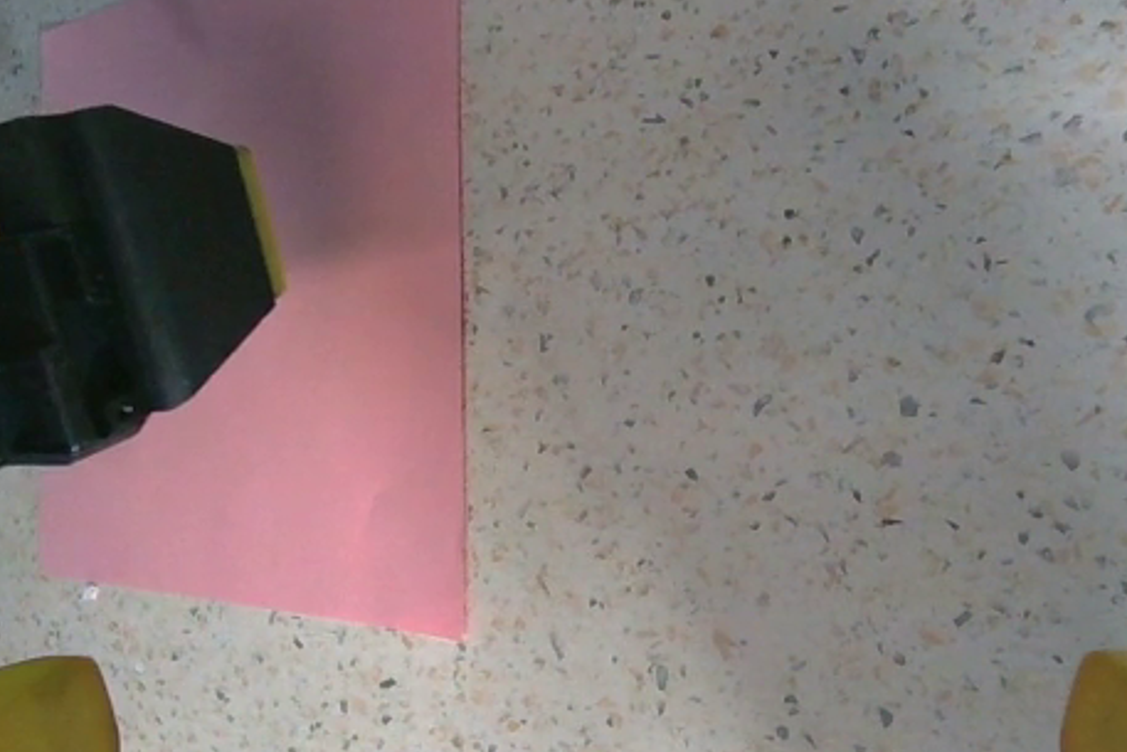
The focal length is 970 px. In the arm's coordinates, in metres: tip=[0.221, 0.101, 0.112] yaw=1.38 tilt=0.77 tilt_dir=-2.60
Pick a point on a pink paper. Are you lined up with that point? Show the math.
Pink paper: pixel (302, 489)
Going straight down, the gripper lands at: (886, 568)
Error right in the image ≈ -0.158 m
Error up in the image ≈ 0.011 m
Image right, in the arm's axes = (cos(yaw), sin(yaw)) = (cos(1.38), sin(1.38)) = (0.190, 0.982)
Image up, in the arm's axes = (-sin(yaw), cos(yaw)) = (-0.982, 0.190)
Move = error right × image right + error up × image up = -0.158 × (0.190, 0.982) + 0.011 × (-0.982, 0.190) = (-0.041, -0.153) m
Goal = tip + move = (0.221, 0.101) + (-0.041, -0.153) = (0.180, -0.052) m
Length of the move = √((-0.041)² + (-0.153)²) = 0.158 m
Lined up (within 0.02 m)? 0.158 ≥ 0.02, so no
